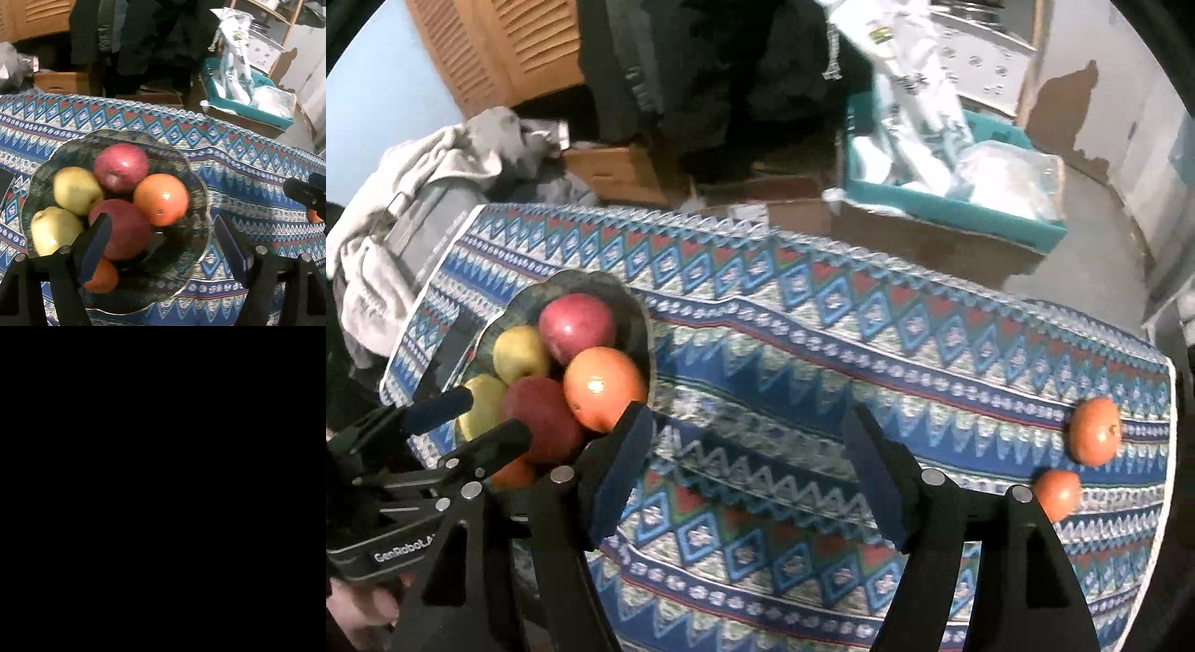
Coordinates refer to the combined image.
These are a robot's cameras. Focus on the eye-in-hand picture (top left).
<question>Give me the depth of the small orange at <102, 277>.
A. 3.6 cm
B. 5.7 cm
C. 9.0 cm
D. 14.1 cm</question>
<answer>D</answer>
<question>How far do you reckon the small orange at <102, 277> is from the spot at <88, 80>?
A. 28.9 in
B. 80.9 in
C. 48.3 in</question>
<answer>A</answer>
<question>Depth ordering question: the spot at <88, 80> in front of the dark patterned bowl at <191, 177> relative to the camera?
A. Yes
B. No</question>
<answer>B</answer>
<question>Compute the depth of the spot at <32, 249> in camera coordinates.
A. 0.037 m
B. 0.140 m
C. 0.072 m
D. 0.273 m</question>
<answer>B</answer>
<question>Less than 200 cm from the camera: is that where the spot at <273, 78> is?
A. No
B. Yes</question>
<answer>B</answer>
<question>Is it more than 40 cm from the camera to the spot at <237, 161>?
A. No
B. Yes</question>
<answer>A</answer>
